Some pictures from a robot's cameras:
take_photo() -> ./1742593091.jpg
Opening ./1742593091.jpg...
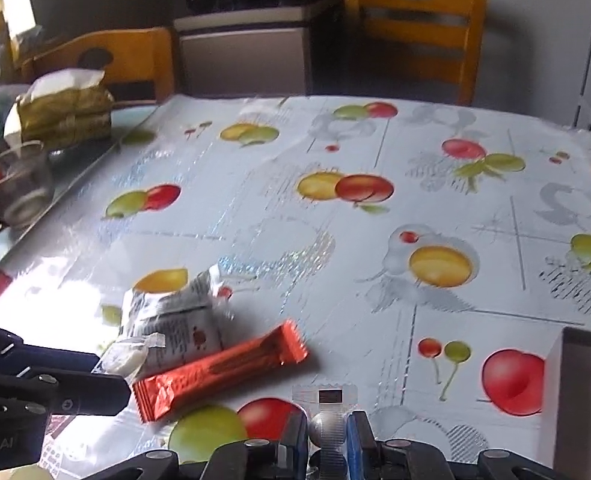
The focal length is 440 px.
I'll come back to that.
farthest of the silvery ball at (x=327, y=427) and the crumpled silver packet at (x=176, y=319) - the crumpled silver packet
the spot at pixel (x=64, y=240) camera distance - 459 mm
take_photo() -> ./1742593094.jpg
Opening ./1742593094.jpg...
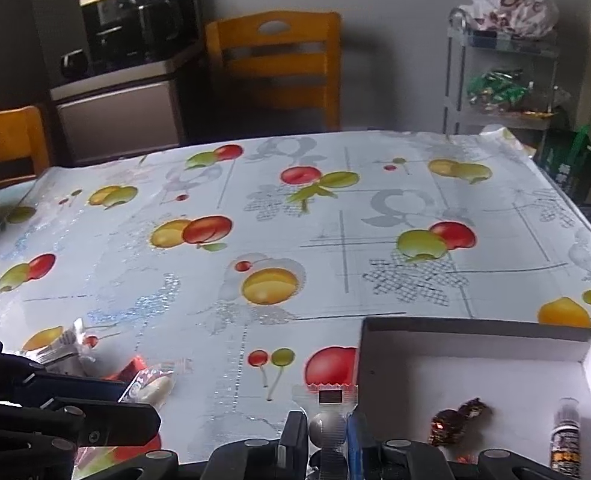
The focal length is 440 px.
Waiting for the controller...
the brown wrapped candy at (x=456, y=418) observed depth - 267 mm
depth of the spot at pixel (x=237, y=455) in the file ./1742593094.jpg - 84 mm
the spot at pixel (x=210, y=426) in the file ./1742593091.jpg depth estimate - 268 mm
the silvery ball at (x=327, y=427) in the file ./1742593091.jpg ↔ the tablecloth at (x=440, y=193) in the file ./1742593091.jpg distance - 371 mm
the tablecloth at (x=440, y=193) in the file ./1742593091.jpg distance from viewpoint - 451 mm
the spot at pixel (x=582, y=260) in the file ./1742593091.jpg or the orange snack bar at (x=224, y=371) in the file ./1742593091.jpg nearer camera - the orange snack bar at (x=224, y=371) in the file ./1742593091.jpg
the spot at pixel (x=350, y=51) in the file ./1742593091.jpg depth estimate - 1343 mm
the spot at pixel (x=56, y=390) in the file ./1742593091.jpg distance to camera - 144 mm
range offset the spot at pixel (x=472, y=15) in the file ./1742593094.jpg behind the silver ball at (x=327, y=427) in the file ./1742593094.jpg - 1022 mm
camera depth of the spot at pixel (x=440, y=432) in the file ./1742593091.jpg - 246 mm
